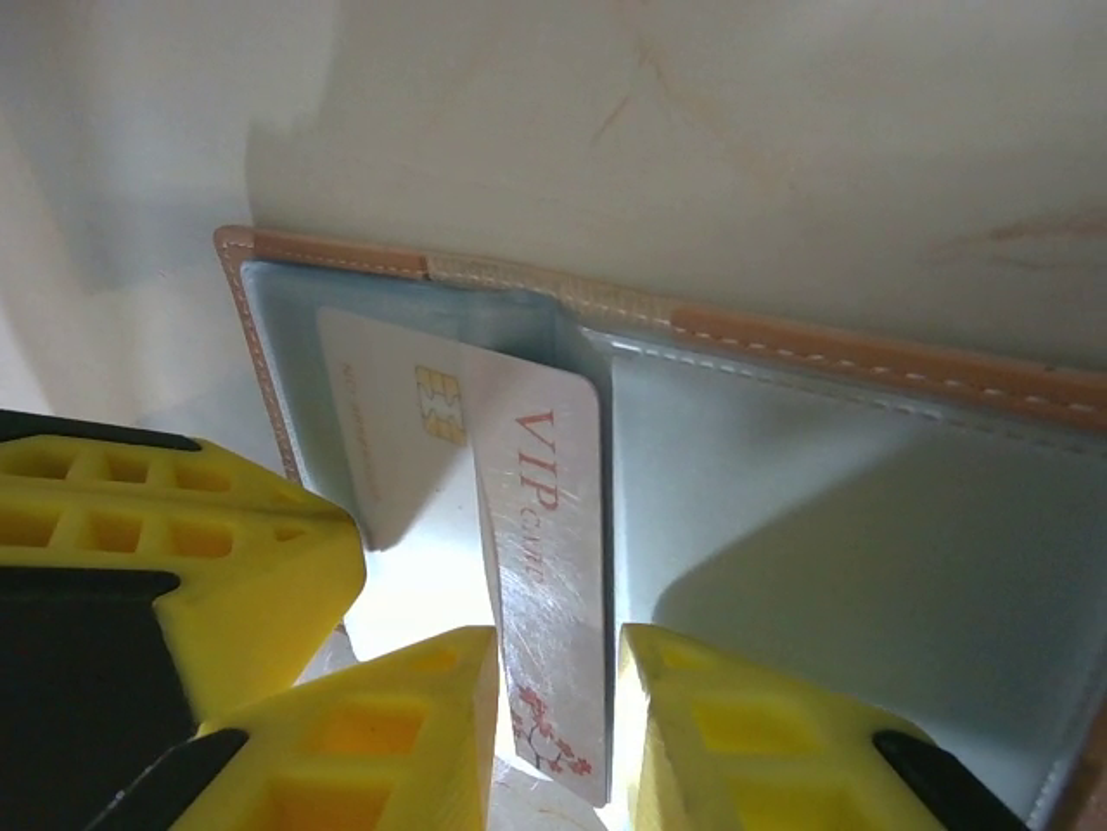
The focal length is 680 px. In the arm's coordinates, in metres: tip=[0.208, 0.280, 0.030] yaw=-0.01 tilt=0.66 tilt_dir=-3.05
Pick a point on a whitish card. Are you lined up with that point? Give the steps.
Whitish card: at (537, 572)
Spot straight below the gripper: (597, 619)
Offset right in the picture ≈ -0.011 m
Offset up in the picture ≈ 0.004 m
Picture right, in the arm's axes = (cos(yaw), sin(yaw)) = (cos(-0.01), sin(-0.01)) = (1.000, -0.010)
Picture up, in the arm's axes = (-sin(yaw), cos(yaw)) = (0.010, 1.000)
Move = offset right × picture right + offset up × picture up = -0.011 × (1.000, -0.010) + 0.004 × (0.010, 1.000) = (-0.011, 0.004) m
Target = tip + move = (0.208, 0.280) + (-0.011, 0.004) = (0.197, 0.284) m
Distance to move = √((-0.011)² + 0.004²) = 0.012 m
Lined up (within 0.02 m)? 0.012 < 0.02, so yes
